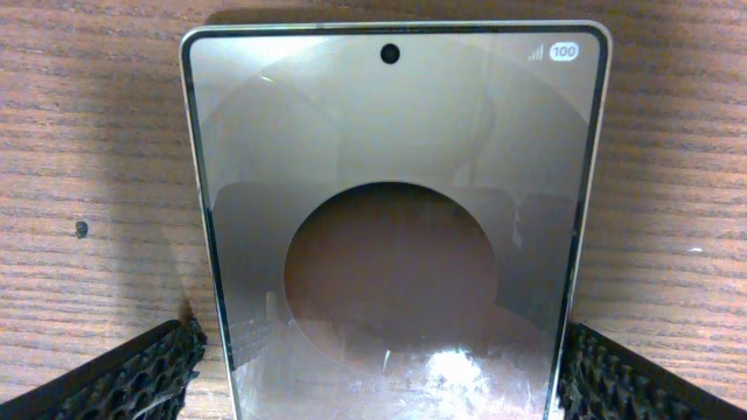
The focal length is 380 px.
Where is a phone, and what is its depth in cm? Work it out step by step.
Position in the image: (395, 138)
Endpoints: (203, 220), (584, 220)
Span in the image = 584 - 203 = 381 px
Physical span ≈ 7.9 cm
Depth = focal length * physical span / span in the image = 380 * 7.9 / 381 = 7.9 cm
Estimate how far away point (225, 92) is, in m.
0.069
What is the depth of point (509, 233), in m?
0.079
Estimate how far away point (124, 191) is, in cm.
8.6
